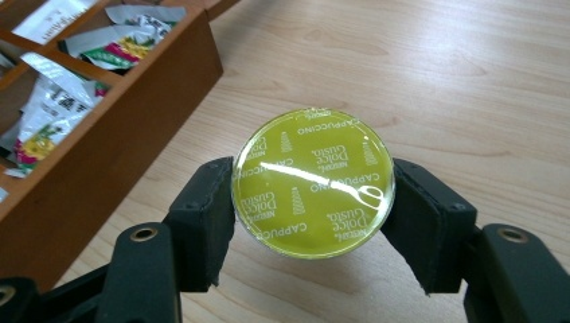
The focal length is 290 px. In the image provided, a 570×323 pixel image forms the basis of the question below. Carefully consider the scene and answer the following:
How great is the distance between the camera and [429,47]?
21.5cm

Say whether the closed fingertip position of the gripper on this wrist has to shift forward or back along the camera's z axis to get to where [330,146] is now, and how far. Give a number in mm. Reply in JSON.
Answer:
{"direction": "back", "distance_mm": 26}

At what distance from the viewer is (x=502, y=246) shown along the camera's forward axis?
6.0cm

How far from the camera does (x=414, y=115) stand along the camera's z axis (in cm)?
18.8

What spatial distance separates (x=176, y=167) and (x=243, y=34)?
12.6cm

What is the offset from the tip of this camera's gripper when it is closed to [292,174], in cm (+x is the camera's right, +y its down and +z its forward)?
(-0.7, -0.3, -2.8)

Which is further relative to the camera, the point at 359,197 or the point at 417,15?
the point at 417,15

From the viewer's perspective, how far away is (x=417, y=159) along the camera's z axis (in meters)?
0.172

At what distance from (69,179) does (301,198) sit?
11.7cm

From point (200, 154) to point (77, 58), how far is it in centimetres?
8.9

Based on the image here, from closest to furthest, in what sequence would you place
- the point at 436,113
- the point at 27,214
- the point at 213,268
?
the point at 213,268 < the point at 27,214 < the point at 436,113

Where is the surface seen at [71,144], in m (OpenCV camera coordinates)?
(-0.095, -0.007, 0.130)

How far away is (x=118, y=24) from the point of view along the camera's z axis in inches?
7.31

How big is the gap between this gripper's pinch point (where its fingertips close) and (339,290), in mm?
65

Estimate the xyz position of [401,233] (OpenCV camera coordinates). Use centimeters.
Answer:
(3.4, 2.1, 8.5)

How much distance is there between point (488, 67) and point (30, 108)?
287mm

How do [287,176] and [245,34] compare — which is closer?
[287,176]

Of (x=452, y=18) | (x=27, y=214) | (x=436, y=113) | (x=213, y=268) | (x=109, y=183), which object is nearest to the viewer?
(x=213, y=268)

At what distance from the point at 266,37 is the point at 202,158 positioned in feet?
0.380

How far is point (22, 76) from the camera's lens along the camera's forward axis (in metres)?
0.156

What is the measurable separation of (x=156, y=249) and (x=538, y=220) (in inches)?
7.19

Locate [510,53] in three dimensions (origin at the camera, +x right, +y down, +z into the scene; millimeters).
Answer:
(161, -77, 207)

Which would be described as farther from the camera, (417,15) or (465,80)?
(417,15)

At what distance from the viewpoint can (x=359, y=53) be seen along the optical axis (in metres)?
0.217

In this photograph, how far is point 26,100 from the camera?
0.526 ft

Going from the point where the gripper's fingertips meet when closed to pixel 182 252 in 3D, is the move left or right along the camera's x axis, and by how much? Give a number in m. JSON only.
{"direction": "left", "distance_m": 0.034}

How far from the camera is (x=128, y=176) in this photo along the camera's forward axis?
0.553 feet
